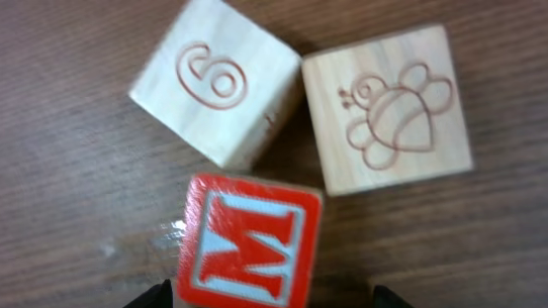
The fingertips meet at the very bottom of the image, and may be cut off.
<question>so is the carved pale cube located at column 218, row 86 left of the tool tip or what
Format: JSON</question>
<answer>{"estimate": true}</answer>
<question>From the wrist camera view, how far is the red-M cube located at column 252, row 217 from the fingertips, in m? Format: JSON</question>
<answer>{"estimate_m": 0.035}</answer>
